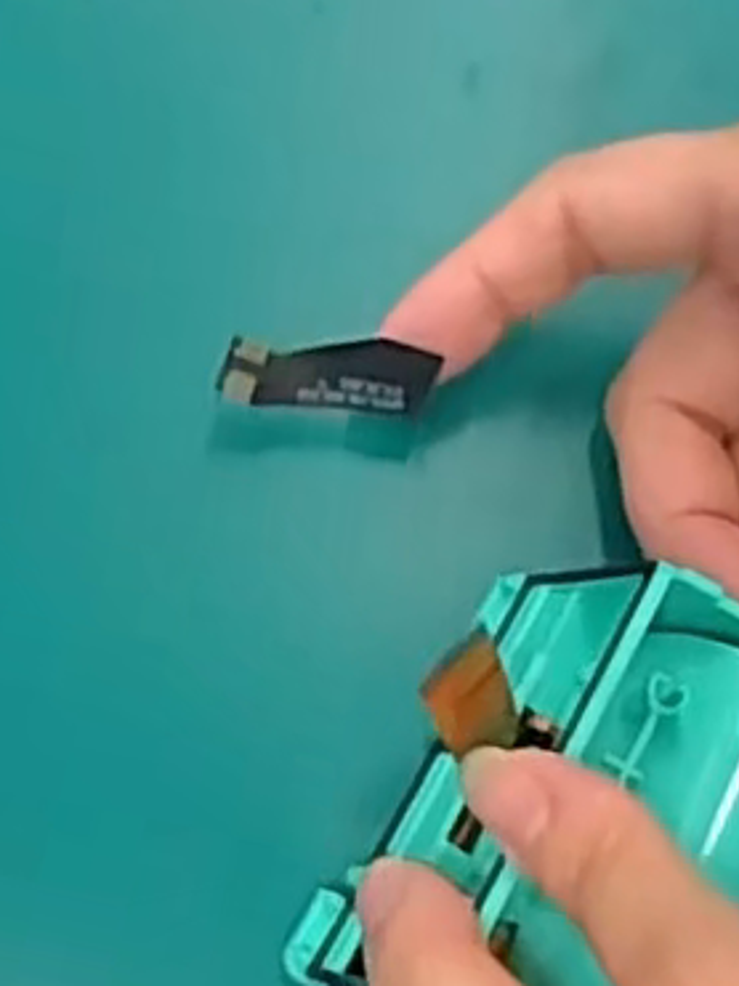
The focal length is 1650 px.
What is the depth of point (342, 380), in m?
0.273
